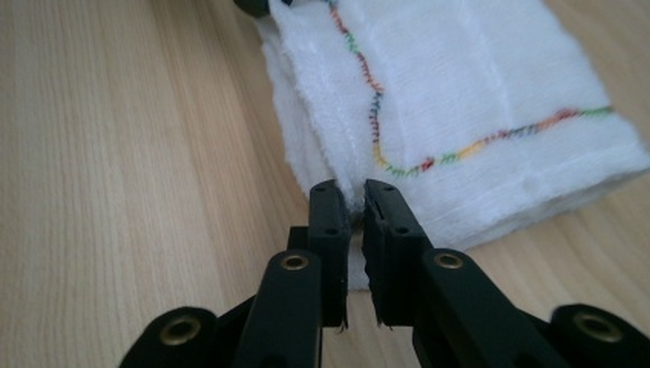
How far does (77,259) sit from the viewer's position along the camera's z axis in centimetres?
11.7

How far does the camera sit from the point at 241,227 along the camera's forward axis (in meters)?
0.13

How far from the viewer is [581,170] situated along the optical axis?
0.12 meters

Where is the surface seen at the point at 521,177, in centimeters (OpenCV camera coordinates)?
(6.9, -0.3, 11.5)

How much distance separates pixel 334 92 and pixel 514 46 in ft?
0.28

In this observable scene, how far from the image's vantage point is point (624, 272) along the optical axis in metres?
0.15

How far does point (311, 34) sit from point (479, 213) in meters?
0.09

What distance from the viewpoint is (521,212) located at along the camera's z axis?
112mm

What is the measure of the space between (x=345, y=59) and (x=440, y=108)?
0.04 meters

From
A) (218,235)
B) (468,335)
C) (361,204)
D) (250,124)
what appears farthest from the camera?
(250,124)

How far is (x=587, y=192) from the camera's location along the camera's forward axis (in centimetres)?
12.7

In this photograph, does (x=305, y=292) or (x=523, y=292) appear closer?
(x=305, y=292)

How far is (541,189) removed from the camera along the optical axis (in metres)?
0.11

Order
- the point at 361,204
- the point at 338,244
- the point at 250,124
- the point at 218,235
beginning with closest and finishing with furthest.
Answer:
the point at 338,244, the point at 361,204, the point at 218,235, the point at 250,124

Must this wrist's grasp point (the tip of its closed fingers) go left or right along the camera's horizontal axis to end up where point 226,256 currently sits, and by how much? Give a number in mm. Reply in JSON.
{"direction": "left", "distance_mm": 46}

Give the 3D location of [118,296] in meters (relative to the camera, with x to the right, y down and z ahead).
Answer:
(-0.071, 0.038, 0.114)

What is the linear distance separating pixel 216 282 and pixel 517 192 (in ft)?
0.36

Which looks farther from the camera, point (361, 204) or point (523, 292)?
point (523, 292)

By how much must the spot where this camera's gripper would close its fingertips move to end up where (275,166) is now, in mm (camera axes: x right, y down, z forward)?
(-30, -16, 31)

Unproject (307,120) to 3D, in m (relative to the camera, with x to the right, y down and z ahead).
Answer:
(-0.006, -0.022, 0.116)

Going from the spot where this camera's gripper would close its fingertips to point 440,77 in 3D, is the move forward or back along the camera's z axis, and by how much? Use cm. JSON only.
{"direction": "forward", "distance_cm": 2.1}

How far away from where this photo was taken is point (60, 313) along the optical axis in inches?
4.30

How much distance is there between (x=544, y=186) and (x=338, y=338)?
0.294 ft

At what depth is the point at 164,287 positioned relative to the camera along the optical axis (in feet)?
0.38

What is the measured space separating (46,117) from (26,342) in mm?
88

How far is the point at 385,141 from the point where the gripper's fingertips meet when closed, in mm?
26

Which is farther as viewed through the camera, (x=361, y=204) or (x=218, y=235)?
(x=218, y=235)
